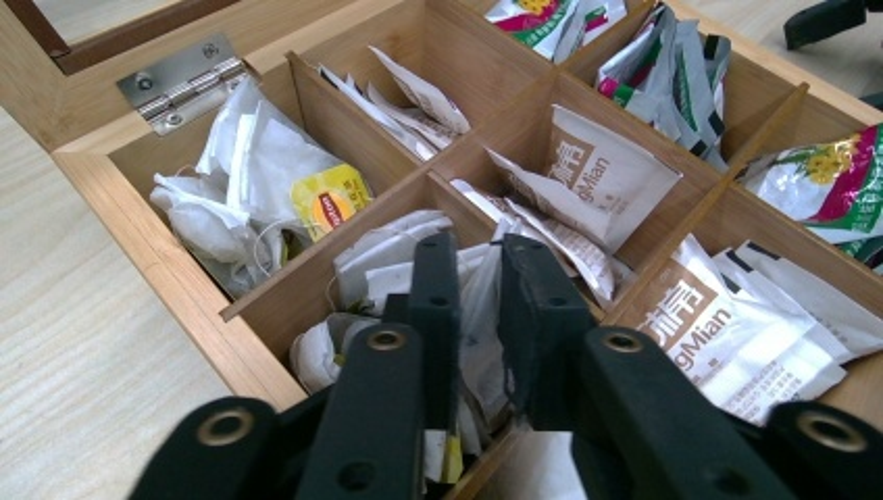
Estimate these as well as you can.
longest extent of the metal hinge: 3.7 centimetres
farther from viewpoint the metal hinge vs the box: the box
